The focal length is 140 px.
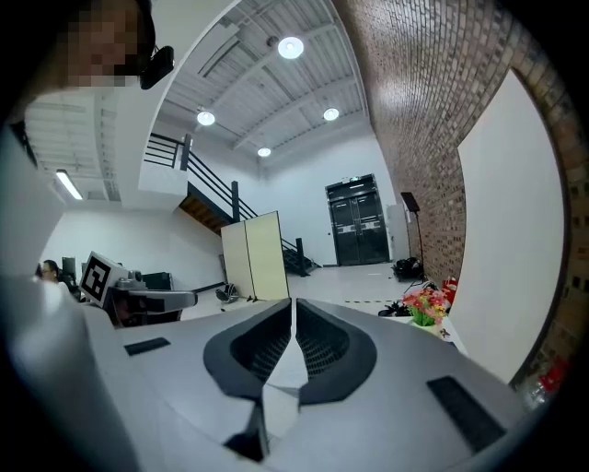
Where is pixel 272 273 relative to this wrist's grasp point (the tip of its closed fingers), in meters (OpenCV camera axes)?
(-0.438, 0.758, 2.540)

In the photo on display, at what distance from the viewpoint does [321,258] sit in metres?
5.53

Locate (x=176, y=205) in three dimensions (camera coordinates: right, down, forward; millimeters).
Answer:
(-3022, -685, 2847)

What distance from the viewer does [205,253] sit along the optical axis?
398.8 cm

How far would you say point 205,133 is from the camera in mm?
4199

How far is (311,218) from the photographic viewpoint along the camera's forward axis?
574.8 centimetres

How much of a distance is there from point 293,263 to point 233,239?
94.69 inches

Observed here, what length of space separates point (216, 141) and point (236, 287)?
556.4 centimetres

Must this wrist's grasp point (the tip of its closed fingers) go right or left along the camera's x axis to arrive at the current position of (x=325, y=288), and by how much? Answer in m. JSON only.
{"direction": "right", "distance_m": 0.718}

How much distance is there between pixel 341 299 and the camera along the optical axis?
239.9 centimetres

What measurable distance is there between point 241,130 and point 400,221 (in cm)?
664.5

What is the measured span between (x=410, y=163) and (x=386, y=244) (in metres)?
3.10

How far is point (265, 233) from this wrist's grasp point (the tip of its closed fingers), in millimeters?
2671

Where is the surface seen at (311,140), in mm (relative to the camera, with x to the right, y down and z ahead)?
(710, -4048, 5468)

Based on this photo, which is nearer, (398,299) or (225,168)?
(398,299)

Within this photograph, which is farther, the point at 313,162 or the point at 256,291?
the point at 313,162

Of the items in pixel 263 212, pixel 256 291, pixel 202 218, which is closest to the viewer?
pixel 256 291

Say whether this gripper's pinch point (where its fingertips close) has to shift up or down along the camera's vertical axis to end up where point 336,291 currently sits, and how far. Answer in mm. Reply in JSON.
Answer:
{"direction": "down", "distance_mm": 1236}

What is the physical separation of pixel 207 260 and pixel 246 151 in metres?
5.28

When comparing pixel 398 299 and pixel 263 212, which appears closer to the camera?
pixel 398 299

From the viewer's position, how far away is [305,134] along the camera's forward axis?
559.0cm

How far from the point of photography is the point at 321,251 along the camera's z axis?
5.54 metres

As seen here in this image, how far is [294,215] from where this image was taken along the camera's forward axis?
608.2 cm

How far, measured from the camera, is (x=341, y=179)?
16.728 feet

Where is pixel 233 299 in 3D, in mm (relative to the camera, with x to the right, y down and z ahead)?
(-1424, 1535, 2842)

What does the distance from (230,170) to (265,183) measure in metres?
2.10

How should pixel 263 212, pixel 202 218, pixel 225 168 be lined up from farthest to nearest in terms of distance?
pixel 263 212, pixel 225 168, pixel 202 218
